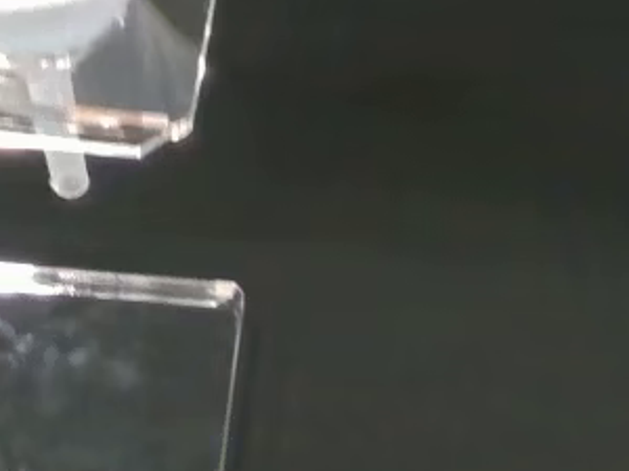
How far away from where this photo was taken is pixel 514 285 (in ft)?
1.622

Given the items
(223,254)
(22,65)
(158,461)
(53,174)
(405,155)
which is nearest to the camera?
(22,65)

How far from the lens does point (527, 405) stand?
1.517 feet

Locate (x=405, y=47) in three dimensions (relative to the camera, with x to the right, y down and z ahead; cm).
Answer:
(4.0, -8.4, 57.0)

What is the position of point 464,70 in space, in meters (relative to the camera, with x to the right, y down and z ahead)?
(0.066, -0.073, 0.564)

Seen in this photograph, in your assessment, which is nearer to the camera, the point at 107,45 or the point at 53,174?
the point at 107,45

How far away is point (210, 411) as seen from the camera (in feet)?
1.497

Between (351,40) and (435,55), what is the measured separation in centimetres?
3.8

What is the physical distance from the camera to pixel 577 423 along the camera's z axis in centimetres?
45.8

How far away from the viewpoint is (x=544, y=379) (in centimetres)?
46.9

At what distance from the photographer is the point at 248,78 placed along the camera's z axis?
556mm

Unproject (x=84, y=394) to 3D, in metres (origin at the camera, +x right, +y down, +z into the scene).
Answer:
(-0.082, 0.057, 0.459)

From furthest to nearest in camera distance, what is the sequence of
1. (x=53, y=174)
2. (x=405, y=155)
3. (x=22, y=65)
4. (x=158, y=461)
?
(x=405, y=155), (x=158, y=461), (x=53, y=174), (x=22, y=65)

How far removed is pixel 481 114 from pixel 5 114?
0.952 feet

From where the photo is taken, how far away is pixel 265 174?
1.720 feet

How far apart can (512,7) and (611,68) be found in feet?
0.181

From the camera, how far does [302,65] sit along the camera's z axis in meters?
0.561

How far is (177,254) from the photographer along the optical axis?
499mm

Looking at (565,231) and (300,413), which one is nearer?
(300,413)

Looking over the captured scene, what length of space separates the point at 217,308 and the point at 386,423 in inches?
3.12

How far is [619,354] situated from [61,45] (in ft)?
0.868

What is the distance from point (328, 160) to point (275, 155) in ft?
0.071
